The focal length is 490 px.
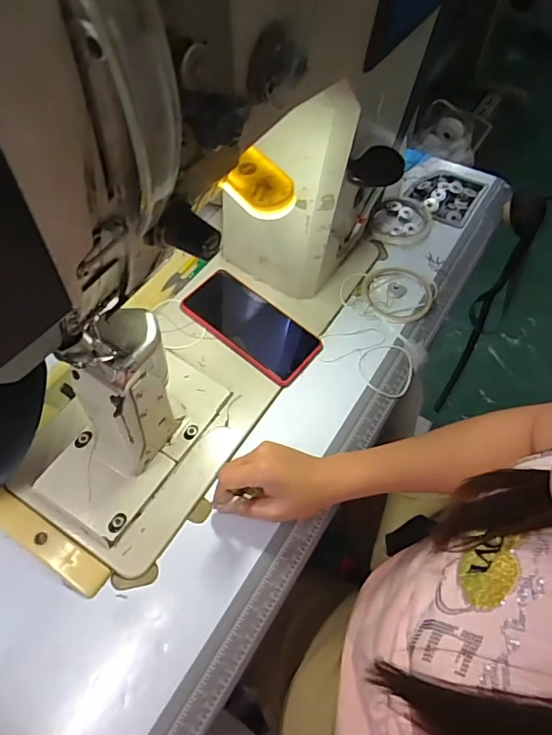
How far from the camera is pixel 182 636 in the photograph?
0.424m

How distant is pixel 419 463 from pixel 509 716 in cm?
25.8

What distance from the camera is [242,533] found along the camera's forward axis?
47.1cm

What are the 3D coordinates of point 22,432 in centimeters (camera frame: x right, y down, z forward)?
(-24.1, 6.2, 46.7)

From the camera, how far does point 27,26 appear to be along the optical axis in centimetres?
15.2

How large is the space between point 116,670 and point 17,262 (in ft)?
1.209

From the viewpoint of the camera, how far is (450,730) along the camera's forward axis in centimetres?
23.8

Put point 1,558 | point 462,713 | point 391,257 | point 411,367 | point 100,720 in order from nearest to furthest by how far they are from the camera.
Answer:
point 462,713 → point 100,720 → point 1,558 → point 411,367 → point 391,257

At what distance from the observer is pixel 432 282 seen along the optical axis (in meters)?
0.643

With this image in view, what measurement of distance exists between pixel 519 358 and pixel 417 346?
1054 mm

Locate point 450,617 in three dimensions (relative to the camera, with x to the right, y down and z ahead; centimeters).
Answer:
(10.6, 15.2, 29.9)

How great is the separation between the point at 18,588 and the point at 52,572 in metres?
0.031

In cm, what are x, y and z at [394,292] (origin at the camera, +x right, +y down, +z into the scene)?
(15.2, -9.6, 62.8)

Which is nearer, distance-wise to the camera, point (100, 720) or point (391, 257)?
point (100, 720)

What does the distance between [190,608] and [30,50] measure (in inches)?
16.63

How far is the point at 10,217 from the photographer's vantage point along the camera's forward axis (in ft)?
0.590

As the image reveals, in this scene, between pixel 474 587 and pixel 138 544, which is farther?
pixel 138 544

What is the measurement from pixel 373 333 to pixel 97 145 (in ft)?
1.452

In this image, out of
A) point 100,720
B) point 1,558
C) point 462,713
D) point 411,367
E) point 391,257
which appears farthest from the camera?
point 391,257

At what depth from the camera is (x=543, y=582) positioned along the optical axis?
0.879 ft

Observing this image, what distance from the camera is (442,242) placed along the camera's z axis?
26.57 inches

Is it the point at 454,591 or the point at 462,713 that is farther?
the point at 454,591

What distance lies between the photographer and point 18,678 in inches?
16.21
